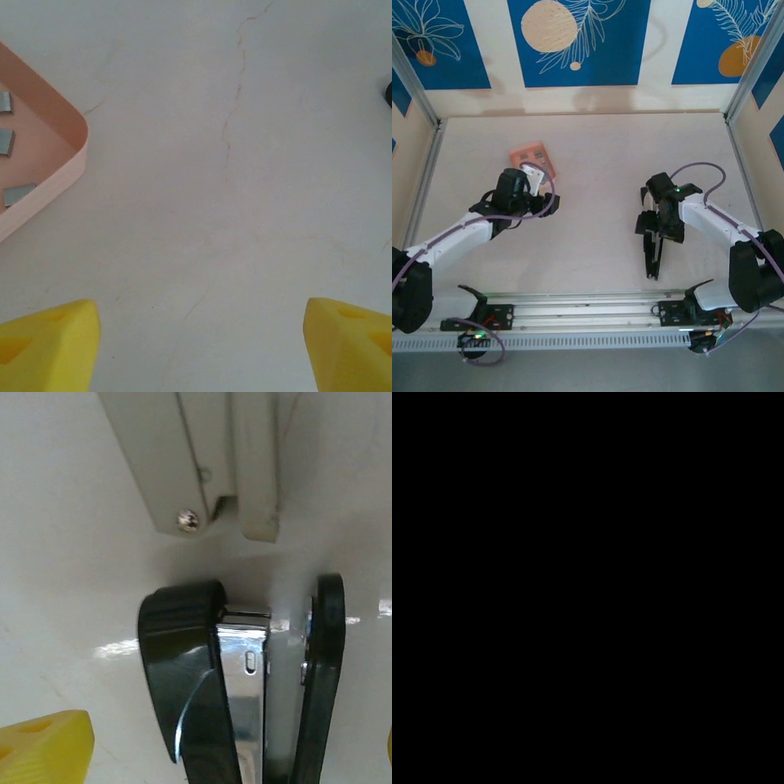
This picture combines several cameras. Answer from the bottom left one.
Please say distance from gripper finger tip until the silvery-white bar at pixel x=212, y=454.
approx. 71 millimetres

